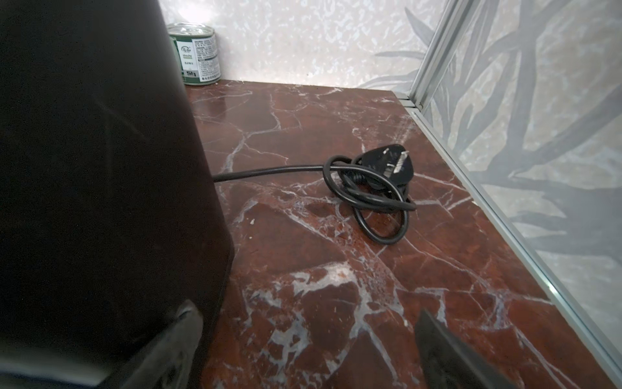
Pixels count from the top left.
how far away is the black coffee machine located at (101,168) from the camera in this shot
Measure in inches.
Somewhere near 2.4 inches.
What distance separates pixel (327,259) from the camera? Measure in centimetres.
I'd say 18.4 centimetres.
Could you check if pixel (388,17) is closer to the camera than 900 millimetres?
yes
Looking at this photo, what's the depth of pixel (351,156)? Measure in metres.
Somewhere near 0.277 metres.
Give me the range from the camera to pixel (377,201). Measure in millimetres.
The depth is 187 millimetres.
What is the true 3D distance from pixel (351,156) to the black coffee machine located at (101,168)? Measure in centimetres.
I get 24.9 centimetres.
